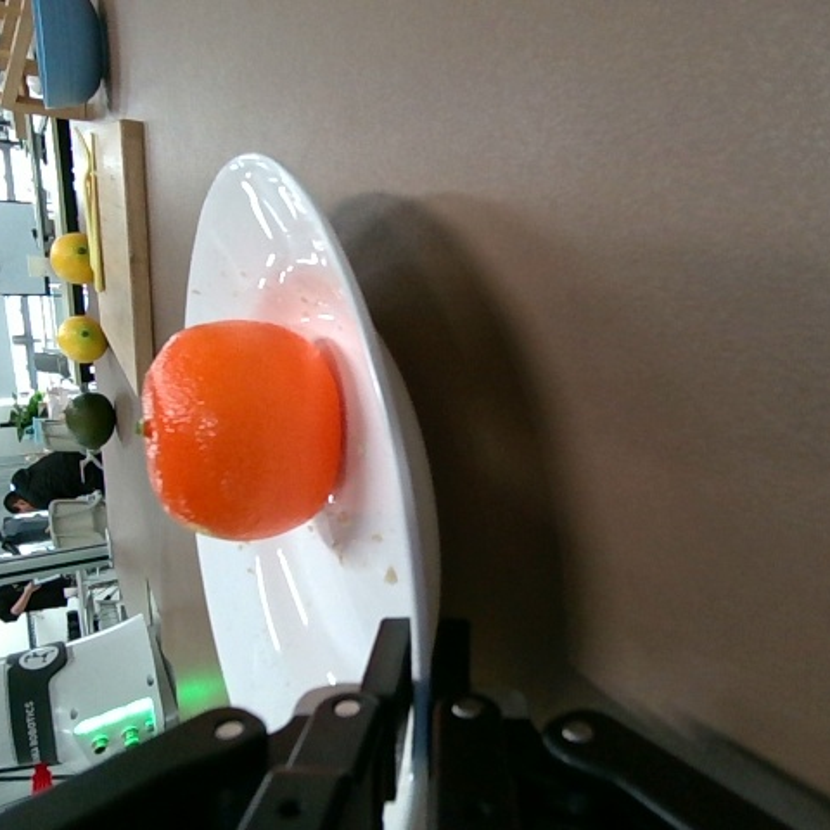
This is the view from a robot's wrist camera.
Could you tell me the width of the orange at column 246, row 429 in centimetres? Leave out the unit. 6.1
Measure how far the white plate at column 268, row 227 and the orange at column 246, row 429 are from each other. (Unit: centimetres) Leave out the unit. 6.7
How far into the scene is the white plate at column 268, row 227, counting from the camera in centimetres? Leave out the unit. 21.1
